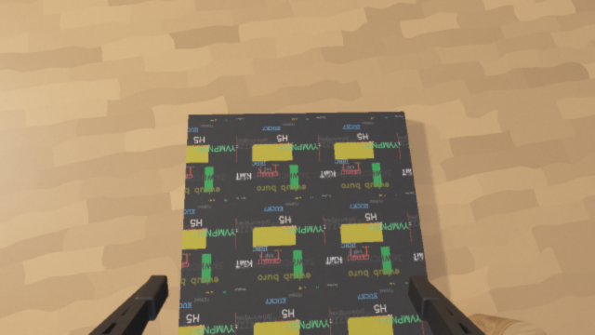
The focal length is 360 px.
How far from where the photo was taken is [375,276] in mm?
244

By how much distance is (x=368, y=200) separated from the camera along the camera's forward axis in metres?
0.259

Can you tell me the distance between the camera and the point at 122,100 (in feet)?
0.928

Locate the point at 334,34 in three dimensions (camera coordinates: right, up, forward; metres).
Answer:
(0.031, 0.113, 0.312)

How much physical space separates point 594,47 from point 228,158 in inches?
13.20

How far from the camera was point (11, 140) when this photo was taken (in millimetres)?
269

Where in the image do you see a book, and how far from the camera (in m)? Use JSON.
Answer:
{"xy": [299, 225], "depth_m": 0.251}

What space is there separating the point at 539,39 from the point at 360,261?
25.8 centimetres

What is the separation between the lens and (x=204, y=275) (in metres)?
0.238

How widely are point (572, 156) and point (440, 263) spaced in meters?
0.144

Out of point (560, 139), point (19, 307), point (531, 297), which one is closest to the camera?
point (19, 307)

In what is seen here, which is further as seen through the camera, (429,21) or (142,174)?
(429,21)

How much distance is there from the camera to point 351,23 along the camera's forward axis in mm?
316

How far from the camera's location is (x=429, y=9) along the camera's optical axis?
0.325 metres

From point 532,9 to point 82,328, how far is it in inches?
17.40

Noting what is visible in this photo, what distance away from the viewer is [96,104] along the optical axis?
0.281 metres

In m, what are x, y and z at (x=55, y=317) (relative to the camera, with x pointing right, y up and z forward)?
(-0.157, -0.097, 0.236)

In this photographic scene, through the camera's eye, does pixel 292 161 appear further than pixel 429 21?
No
